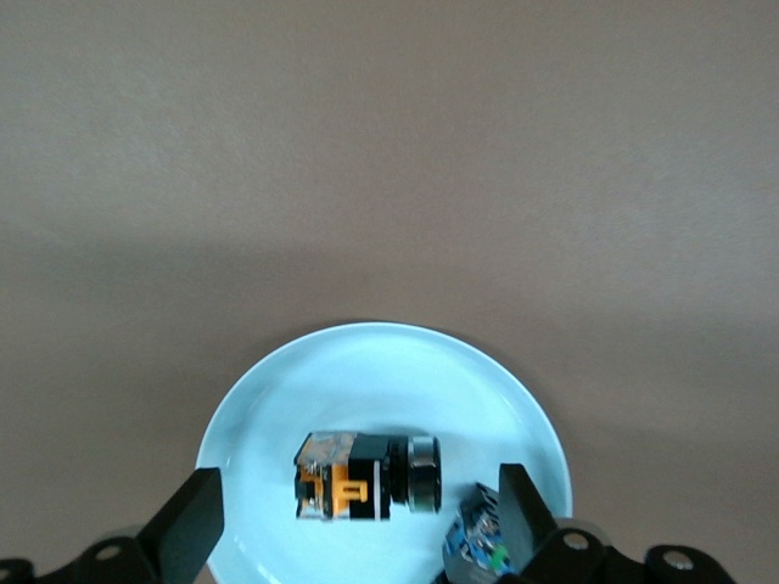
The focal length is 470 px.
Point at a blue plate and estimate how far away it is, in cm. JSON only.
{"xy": [374, 377], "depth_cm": 23.7}
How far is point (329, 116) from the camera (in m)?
0.225
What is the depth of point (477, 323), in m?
0.233
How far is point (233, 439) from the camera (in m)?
0.240
